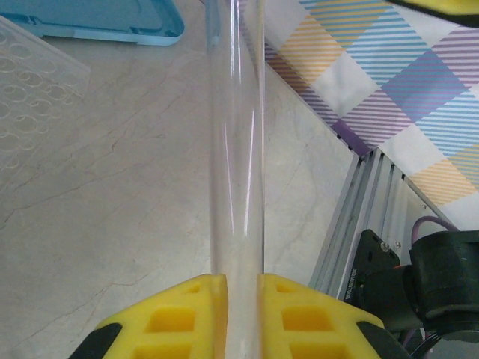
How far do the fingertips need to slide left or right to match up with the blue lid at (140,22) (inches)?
Looks like 4.6 in left.
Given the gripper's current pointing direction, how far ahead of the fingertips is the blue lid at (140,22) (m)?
It's 0.340 m.
